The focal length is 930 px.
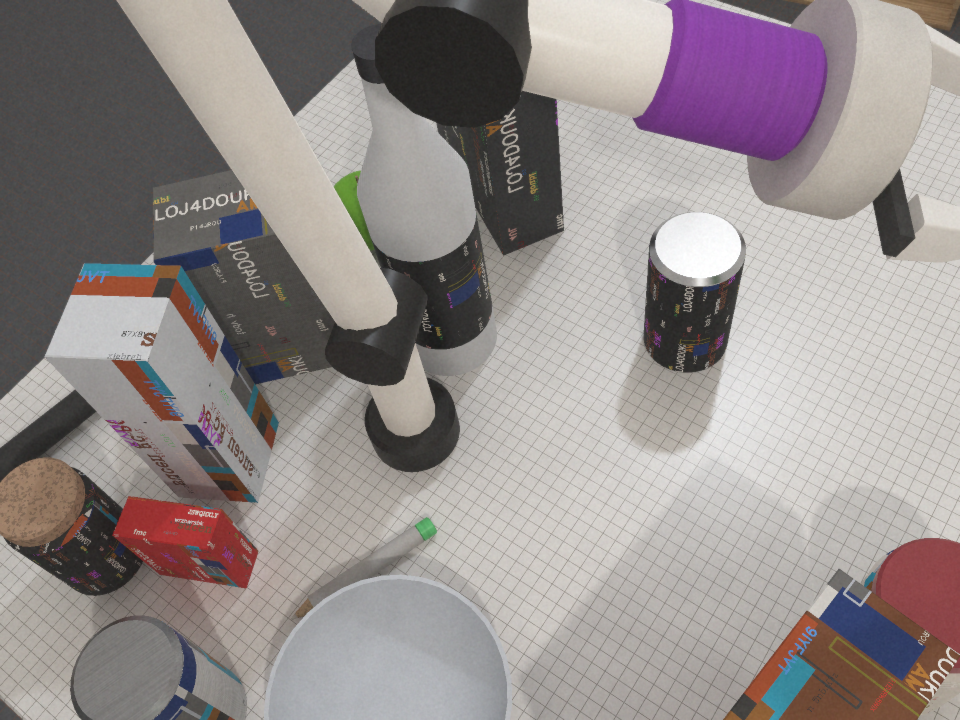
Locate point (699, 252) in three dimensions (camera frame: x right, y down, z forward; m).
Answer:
(0.151, -0.074, 0.640)

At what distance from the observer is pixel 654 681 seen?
2.002 feet

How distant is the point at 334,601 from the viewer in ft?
2.014

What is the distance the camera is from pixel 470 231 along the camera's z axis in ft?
2.081

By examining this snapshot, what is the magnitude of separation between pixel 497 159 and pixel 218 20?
1.109 ft

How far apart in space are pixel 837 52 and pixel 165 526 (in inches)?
19.56

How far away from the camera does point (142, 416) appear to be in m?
0.603

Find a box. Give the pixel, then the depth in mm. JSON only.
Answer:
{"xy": [165, 379], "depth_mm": 561}

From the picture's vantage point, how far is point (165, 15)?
15.27 inches

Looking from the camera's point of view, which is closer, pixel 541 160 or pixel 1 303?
pixel 541 160

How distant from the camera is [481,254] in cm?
67.2

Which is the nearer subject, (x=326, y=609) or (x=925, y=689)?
(x=925, y=689)

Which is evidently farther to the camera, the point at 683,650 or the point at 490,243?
the point at 490,243

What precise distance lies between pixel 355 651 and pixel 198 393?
0.668 feet

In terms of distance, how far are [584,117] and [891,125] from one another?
592 millimetres

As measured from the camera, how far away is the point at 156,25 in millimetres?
391

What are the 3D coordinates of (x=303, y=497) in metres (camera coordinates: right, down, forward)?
(-0.135, 0.105, 0.710)

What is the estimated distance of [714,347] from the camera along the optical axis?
2.303 ft
